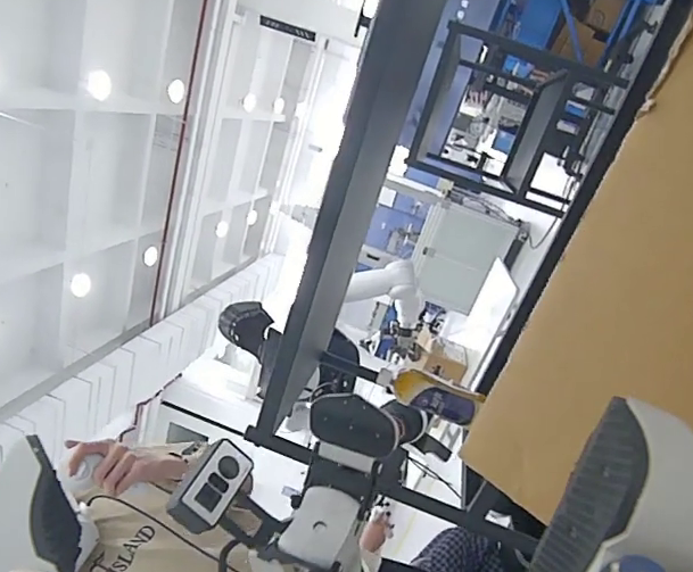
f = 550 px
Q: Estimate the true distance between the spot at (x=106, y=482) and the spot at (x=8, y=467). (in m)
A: About 0.922 m.
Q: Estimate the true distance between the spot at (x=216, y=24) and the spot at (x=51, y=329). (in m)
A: About 3.005 m.
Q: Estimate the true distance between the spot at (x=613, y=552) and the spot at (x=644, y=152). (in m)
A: About 0.180 m.
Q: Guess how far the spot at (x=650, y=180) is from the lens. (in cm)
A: About 21.3 cm.
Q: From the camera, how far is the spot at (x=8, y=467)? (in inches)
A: 3.8 in, roughly.
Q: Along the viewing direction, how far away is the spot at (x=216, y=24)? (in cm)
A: It's 502.3 cm away.
